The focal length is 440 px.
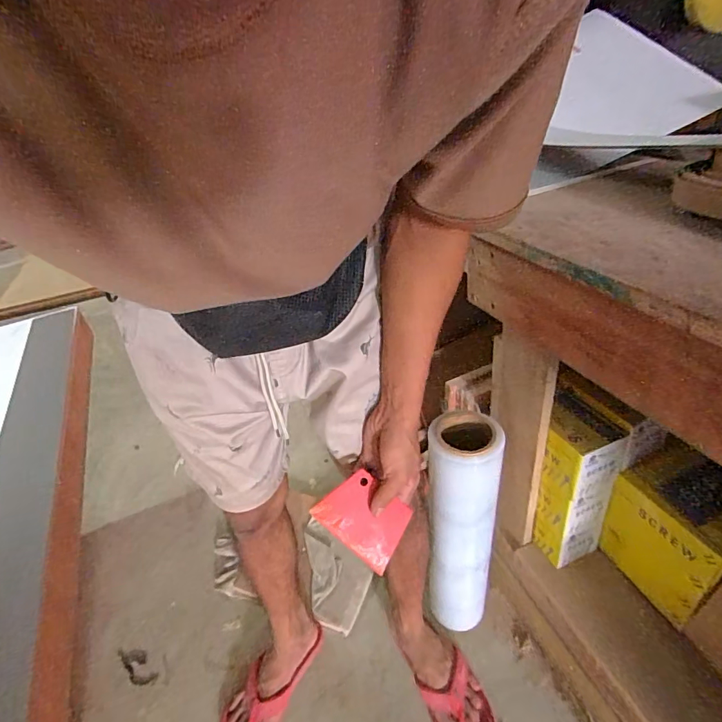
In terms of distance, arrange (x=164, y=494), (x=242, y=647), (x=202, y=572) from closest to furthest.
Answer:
(x=242, y=647)
(x=202, y=572)
(x=164, y=494)

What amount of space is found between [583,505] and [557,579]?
178 millimetres

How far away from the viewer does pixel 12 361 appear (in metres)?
1.191

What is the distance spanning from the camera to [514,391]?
695 millimetres

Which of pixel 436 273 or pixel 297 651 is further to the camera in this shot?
pixel 297 651

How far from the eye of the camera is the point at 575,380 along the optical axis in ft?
2.370

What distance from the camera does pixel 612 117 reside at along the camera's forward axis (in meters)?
0.743

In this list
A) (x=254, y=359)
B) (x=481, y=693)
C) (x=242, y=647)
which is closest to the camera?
(x=254, y=359)

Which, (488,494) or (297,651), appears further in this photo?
(297,651)

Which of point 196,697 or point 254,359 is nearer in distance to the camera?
point 254,359

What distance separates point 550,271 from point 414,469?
0.878 feet

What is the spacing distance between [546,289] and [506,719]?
0.798 meters

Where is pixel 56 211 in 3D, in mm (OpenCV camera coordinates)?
(-151, -74, 219)

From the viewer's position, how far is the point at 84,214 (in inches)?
9.02

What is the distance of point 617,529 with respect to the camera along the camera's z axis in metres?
0.762

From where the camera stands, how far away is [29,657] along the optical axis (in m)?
0.494

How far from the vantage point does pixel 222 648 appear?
3.091 ft

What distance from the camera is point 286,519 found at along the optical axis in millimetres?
780

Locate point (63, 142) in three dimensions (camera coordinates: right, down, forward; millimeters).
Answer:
(-136, -100, 203)

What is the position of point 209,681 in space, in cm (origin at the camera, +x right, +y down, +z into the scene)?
(-30.7, 64.8, 89.3)

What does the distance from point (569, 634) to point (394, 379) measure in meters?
0.594

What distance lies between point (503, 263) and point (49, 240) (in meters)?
0.464

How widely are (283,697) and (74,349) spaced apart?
90.6cm
